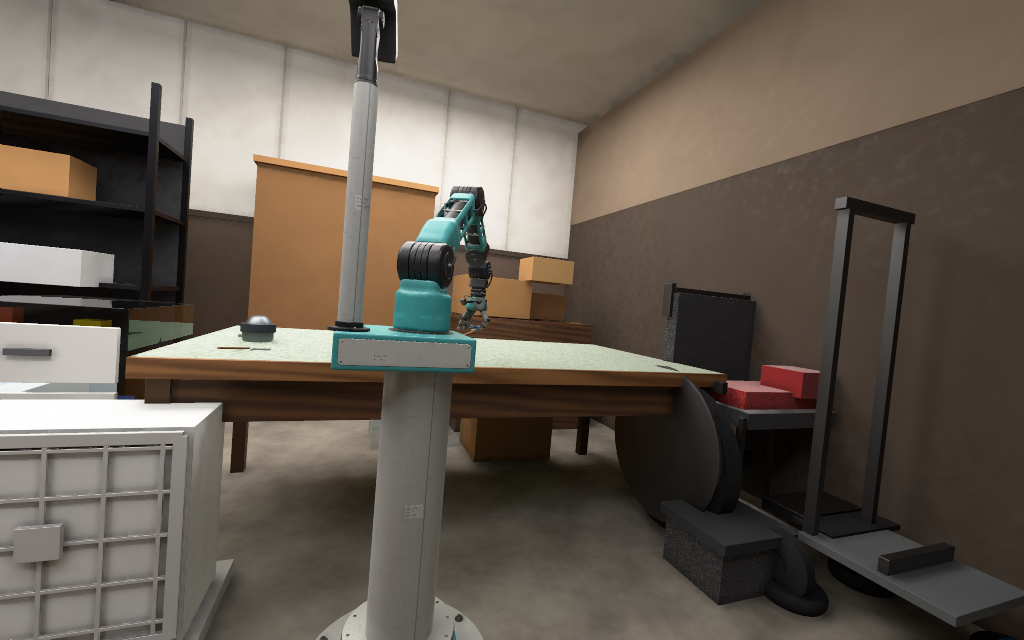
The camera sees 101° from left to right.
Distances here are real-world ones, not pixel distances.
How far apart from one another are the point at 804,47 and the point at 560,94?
2.16 meters

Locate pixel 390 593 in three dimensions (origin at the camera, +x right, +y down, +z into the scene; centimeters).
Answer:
(-28.9, 65.0, 100.5)

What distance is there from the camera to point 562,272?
3.29 m

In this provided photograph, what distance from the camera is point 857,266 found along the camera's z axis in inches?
76.05

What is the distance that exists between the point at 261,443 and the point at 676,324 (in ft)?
8.43

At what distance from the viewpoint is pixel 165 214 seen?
245.3cm

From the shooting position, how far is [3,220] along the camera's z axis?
242.1 cm

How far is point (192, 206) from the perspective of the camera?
3413 millimetres

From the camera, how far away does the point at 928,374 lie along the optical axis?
1669mm

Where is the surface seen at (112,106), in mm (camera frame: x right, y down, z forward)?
(-3024, -1616, 3201)

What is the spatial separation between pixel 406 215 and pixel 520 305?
133.9 cm

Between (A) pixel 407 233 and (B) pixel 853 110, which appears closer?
(B) pixel 853 110

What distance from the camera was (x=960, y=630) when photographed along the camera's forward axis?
4.807ft

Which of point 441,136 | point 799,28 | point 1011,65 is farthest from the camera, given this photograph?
point 441,136

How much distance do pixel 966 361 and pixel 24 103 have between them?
4.76 m

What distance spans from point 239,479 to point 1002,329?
128.16 inches

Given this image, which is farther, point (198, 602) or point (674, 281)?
point (674, 281)

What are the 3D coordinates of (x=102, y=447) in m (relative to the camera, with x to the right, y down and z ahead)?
(-0.966, 0.301, 0.997)

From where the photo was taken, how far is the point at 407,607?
1.01 meters

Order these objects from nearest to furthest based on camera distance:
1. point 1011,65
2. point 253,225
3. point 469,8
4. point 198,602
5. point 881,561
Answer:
point 198,602 < point 881,561 < point 1011,65 < point 469,8 < point 253,225

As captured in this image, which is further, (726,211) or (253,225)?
(253,225)

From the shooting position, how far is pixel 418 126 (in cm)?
398.0

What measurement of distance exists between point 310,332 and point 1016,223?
2924 mm
